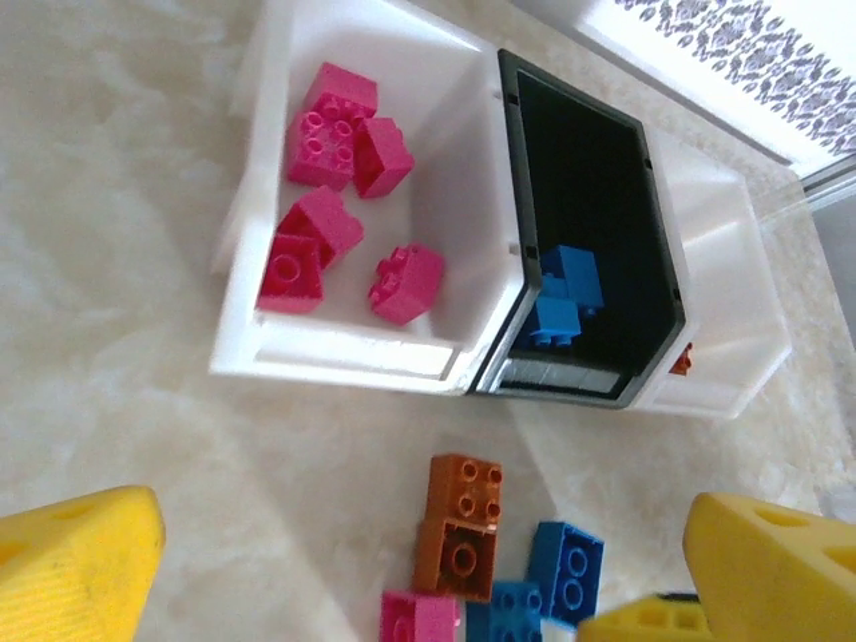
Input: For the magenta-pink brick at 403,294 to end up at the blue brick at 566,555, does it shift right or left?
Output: right
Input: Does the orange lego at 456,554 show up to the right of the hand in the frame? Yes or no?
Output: yes
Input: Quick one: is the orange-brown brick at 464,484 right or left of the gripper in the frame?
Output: right
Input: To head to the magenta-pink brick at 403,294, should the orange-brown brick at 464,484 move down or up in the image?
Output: up
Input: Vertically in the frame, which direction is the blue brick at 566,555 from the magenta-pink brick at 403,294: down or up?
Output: down
